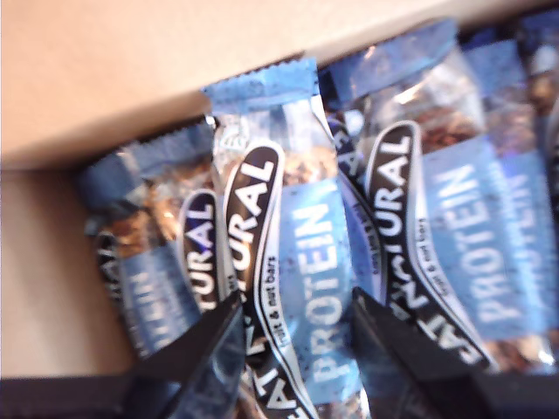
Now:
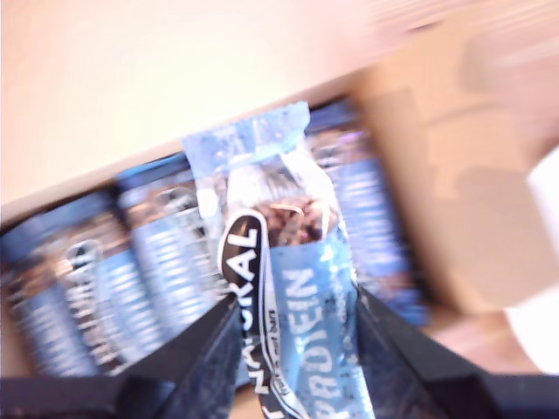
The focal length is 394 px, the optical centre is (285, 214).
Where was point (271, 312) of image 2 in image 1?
moved
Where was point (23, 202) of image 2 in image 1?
[365, 32]
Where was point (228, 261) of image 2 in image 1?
moved
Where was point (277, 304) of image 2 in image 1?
moved
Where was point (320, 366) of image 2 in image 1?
moved
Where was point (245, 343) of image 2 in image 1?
moved
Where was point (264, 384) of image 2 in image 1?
moved
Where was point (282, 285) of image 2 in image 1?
moved
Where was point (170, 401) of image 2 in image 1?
on the gripper
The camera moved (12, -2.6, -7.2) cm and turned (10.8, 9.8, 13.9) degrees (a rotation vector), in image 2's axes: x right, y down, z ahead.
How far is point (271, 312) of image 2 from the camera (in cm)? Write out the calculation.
In image 1: it moved, so can't triangulate
Depth by eye: about 11.3 cm
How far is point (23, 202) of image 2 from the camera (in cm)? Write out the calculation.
In image 1: (365, 32)
Lens distortion: small
Corrected for the turn = (365, 32) rotated by (-10.8, -9.8, -13.9) degrees = (260, 112)
Parallax in x = 260 - 23 = 237 px
Pixels from centre = 260 - 285 = -25 px
Depth = (focal length * move right - pixels from centre * move ahead) / parallax = (394 * 12 - (-25) * (-7.2)) / 237 = (4728 - 180) / 237 = 4548 / 237 = 19.2 cm
